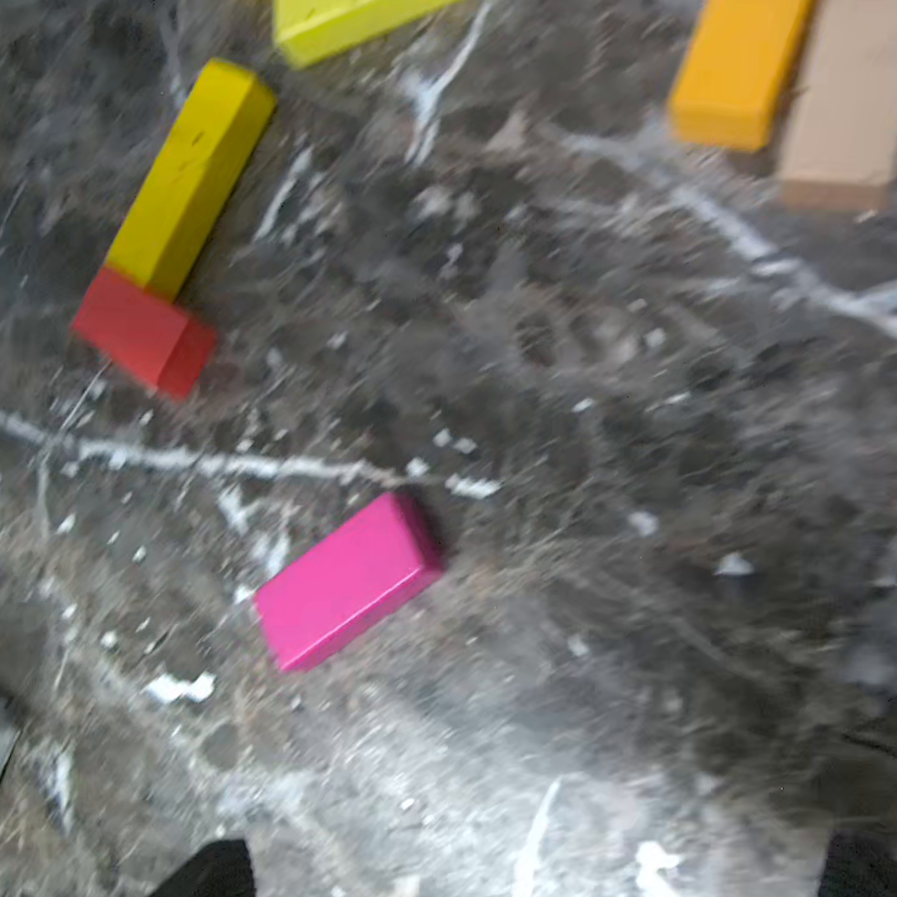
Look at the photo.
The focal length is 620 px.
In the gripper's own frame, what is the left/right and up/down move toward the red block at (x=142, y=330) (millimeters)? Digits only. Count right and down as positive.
(-155, -40)
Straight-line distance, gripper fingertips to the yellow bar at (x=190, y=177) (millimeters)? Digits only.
274
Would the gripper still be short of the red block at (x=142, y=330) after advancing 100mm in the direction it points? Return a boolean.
True
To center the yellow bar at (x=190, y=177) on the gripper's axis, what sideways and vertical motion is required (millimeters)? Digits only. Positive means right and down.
(-139, -91)
